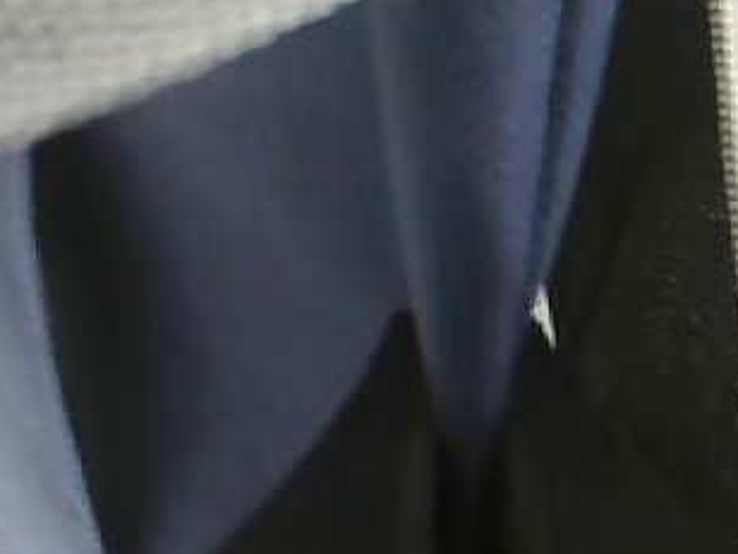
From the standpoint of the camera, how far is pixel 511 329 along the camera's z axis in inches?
4.02

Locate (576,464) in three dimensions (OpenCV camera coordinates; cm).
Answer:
(1.5, 1.4, 9.0)

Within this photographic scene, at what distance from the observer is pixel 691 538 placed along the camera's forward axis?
8.1 centimetres

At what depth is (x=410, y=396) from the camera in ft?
0.328

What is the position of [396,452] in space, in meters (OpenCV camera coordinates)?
(0.002, 0.013, 0.091)

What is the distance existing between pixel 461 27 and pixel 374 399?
0.031 meters

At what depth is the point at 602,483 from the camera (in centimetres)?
8.7

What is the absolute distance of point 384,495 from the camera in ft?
0.279

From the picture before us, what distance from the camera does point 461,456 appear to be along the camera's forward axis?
0.104m

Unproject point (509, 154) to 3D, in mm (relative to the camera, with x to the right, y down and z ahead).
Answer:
(12, -10, 97)

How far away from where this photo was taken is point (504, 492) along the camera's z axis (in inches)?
3.68

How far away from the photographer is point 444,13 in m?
0.093

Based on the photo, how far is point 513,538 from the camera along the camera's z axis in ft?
0.286
